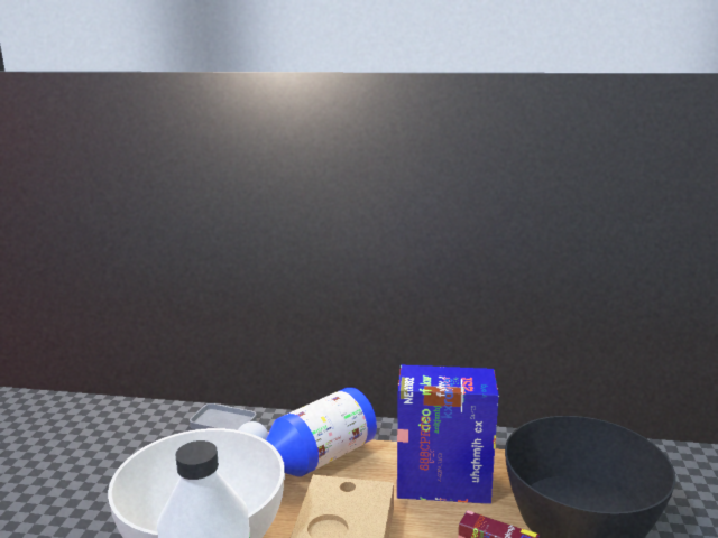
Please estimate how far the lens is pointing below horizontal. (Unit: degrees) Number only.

20

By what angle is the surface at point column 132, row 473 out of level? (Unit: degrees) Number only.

82

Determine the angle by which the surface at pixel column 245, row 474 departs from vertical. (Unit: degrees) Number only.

28

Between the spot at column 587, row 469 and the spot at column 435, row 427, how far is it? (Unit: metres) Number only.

0.197

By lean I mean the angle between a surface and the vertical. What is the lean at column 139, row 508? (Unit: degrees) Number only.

31

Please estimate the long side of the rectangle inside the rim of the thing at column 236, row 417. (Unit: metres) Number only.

0.073

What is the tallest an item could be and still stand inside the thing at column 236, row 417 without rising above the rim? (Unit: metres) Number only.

0.008

